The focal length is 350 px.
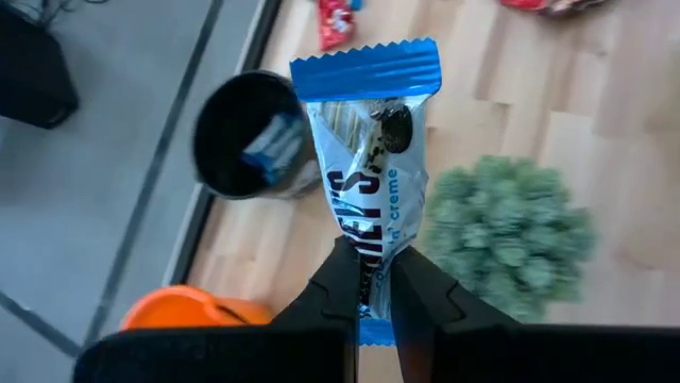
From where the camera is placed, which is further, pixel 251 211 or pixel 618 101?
pixel 251 211

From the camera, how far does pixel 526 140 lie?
0.389 meters

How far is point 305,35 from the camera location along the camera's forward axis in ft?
1.679

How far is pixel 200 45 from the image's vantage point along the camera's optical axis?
173.6 centimetres

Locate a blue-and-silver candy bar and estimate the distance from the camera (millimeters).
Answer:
[367,161], 86 millimeters

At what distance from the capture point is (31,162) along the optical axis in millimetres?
2010

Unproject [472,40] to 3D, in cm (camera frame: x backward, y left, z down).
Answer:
(-42.9, -16.2, -19.3)

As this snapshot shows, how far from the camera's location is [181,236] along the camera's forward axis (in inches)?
20.05

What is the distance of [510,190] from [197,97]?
1.719 m

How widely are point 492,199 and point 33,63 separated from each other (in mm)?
2449

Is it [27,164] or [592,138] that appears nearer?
[592,138]

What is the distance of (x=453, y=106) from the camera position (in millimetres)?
423

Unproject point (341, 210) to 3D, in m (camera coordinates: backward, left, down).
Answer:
(-0.093, 0.000, 0.004)

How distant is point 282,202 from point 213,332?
1.468 feet

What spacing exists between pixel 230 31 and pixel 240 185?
5.060ft

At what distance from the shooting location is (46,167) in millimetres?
1963

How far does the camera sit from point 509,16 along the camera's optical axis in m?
0.419

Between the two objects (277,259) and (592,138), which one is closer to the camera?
(592,138)

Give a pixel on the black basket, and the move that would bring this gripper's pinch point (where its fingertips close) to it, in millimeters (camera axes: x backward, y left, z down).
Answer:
(250, 133), offset (-360, 137, -103)
